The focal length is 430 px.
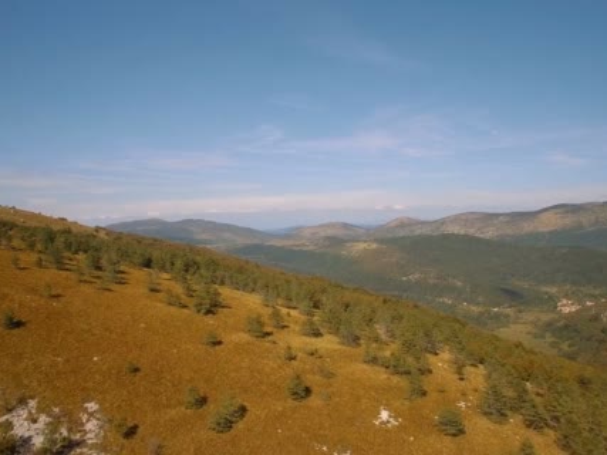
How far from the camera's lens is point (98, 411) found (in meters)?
44.2

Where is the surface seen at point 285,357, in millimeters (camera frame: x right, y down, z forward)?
(-2906, 20438, 66757)

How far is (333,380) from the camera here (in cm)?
6310

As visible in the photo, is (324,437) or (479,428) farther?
(479,428)

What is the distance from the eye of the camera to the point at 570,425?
6147 centimetres

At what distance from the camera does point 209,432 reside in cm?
4556

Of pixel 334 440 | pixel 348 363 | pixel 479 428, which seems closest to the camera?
pixel 334 440

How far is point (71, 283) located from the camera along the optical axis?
74.8 metres

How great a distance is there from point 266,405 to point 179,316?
90.9ft

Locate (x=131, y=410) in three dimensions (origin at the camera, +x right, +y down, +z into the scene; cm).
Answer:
(-1844, 1962, 4579)

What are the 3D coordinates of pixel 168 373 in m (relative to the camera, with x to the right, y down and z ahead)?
(-17.11, 18.51, 54.09)

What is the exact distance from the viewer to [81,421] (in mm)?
42508

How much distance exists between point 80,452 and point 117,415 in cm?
529

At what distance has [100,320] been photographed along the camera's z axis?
62.7 metres

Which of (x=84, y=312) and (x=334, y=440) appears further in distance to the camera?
(x=84, y=312)

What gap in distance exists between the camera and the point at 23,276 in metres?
71.1

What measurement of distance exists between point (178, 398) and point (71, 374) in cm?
1215

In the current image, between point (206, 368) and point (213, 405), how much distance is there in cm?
823

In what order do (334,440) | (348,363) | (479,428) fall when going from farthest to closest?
(348,363) → (479,428) → (334,440)

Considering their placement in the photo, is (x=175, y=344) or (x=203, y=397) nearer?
(x=203, y=397)

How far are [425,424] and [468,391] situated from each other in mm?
18491

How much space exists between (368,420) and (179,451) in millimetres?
23456

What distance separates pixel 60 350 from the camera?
5204 centimetres
